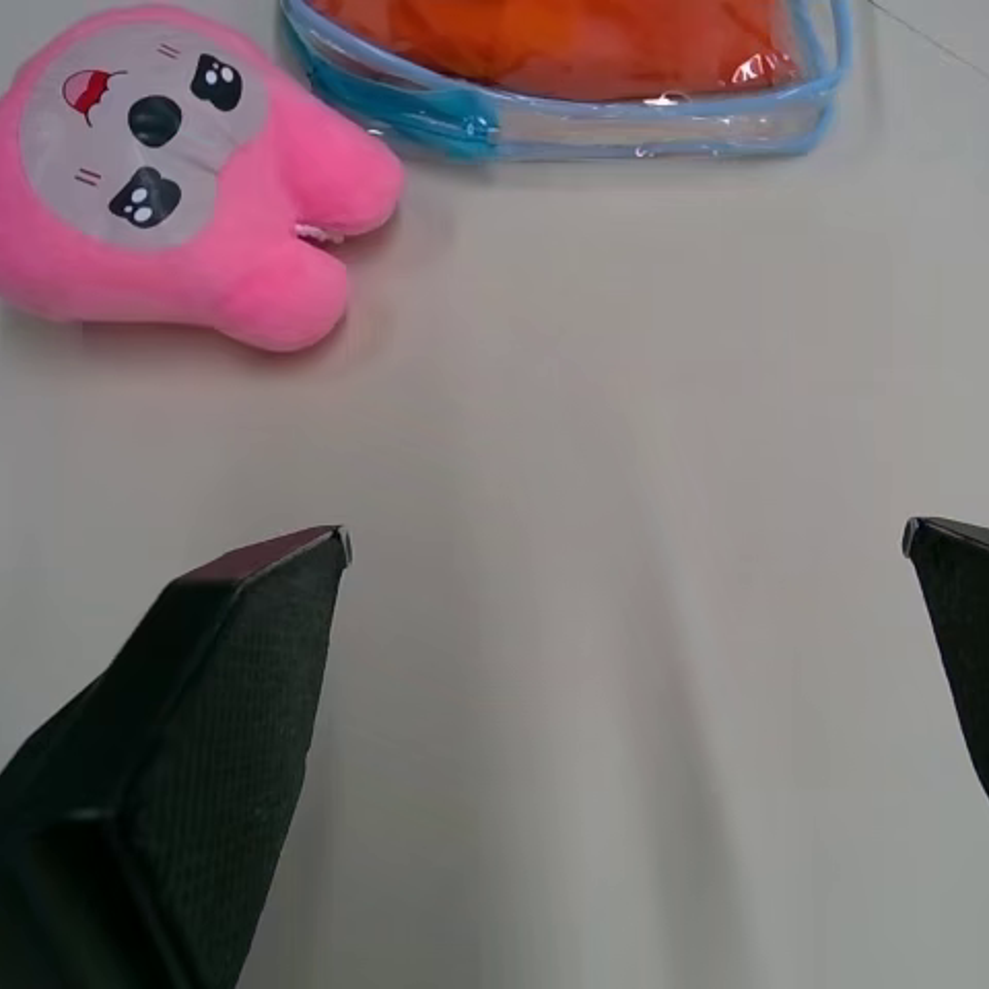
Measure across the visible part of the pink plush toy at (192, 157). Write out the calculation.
Physical span ≈ 7.8 cm
Opposite edges: (113, 320), (249, 43)
Apparent span = √((249 - 113)² + (320 - 43)²) = 309 px
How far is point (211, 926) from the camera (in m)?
0.065
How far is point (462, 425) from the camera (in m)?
0.226
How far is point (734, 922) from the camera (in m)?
0.166
